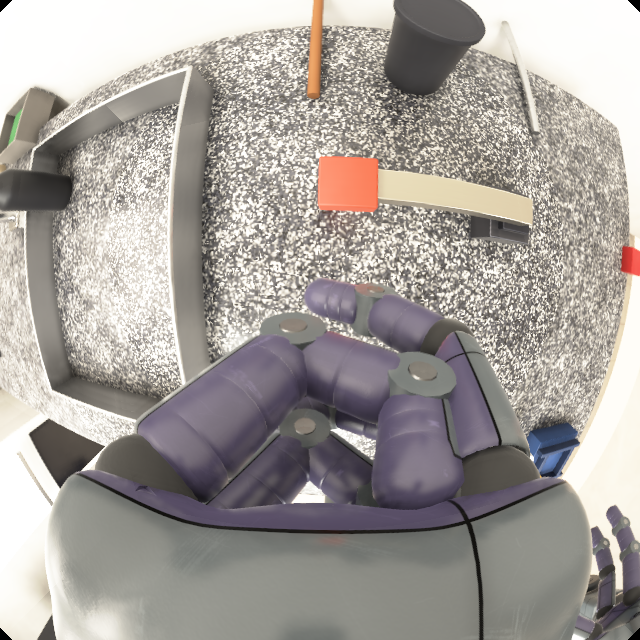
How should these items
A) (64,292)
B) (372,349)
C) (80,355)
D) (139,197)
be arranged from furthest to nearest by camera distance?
(80,355) > (64,292) > (139,197) > (372,349)

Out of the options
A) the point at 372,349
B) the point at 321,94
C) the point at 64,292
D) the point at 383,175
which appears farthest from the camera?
the point at 64,292

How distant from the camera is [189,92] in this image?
8.00 inches

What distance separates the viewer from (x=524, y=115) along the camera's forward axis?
22.9cm

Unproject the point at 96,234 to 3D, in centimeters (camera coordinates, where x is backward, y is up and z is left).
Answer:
(-31.3, 13.9, 36.4)

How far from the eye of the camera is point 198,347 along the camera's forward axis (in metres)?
0.320

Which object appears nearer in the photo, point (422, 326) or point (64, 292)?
point (422, 326)

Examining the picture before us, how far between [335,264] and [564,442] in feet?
1.756

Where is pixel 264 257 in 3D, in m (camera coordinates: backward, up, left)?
(-0.312, 0.075, 0.067)

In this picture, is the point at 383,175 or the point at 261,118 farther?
the point at 261,118

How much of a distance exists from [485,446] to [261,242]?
309mm

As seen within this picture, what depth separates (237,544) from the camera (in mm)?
22

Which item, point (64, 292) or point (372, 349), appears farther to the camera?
point (64, 292)

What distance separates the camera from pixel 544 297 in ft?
0.981

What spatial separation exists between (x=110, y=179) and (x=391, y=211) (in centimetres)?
42.5

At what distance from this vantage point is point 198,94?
0.727 ft

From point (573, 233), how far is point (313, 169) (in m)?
0.406

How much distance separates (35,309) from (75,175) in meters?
0.257

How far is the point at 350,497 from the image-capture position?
7.7 centimetres

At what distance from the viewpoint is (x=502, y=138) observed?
0.810 feet

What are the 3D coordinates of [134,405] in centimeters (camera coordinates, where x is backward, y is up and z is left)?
(-34.8, -13.9, 30.2)

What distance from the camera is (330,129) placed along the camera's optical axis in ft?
0.874

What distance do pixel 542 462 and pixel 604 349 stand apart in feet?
0.837
